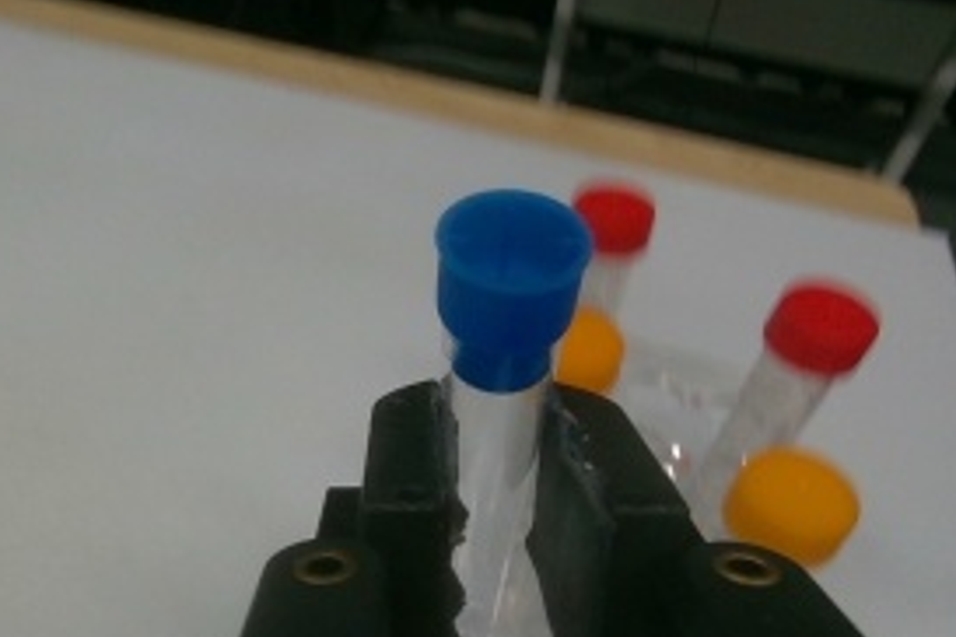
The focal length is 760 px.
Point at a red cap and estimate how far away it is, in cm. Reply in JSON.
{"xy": [821, 330], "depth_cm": 15.7}
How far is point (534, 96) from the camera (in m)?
1.872
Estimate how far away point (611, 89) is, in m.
1.895
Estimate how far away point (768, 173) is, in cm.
49.6
